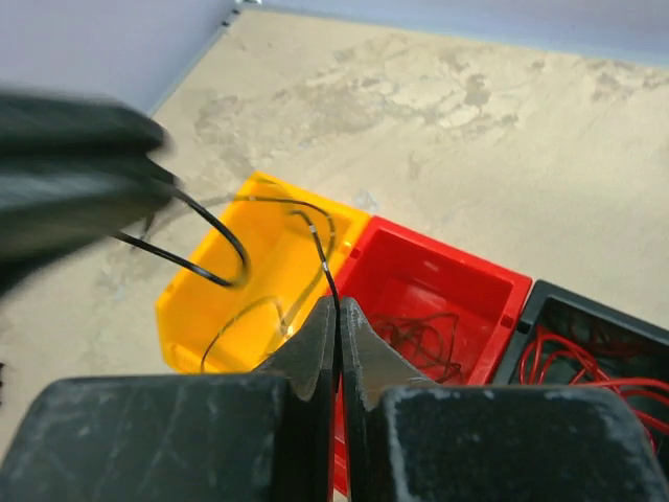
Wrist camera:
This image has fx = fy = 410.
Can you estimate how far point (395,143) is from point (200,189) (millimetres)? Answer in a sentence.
Taking depth into account, point (200,189) and point (395,143) are 229 millimetres apart.

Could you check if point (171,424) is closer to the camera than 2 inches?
yes

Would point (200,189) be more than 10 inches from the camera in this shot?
yes

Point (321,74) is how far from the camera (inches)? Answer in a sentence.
Looking through the camera, point (321,74) is about 20.2 inches away.

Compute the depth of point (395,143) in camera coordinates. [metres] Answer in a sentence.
In this image, the depth of point (395,143) is roughly 0.435 metres.

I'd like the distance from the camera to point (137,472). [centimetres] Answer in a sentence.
From the viewpoint of this photo, point (137,472) is 2.9 centimetres away.

